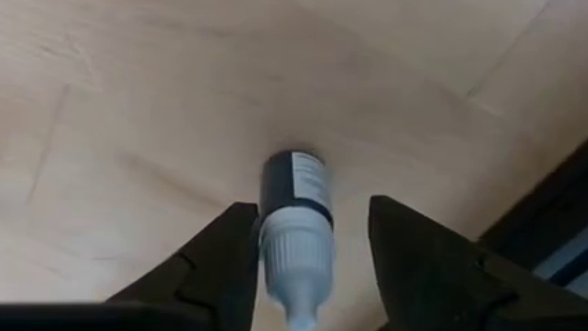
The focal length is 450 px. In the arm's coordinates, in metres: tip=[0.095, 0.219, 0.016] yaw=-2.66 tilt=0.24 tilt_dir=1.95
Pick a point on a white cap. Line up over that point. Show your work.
White cap: at (295, 229)
Where the gripper would land: (315, 211)
Offset right in the picture: about -0.005 m
Offset up in the picture: about 0.001 m
Picture right, in the arm's axes = (cos(yaw), sin(yaw)) = (cos(-2.66), sin(-2.66)) = (-0.886, -0.463)
Picture up, in the arm's axes = (-sin(yaw), cos(yaw)) = (0.463, -0.886)
Move = offset right * picture right + offset up * picture up = -0.005 * (-0.886, -0.463) + 0.001 * (0.463, -0.886) = (0.005, 0.001) m
Target = tip + move = (0.095, 0.219) + (0.005, 0.001) = (0.100, 0.220) m
Length of the move = sqrt(0.005^2 + 0.001^2) = 0.005 m
Lined up to begin with (within 0.02 m)? 0.005 < 0.02, so yes
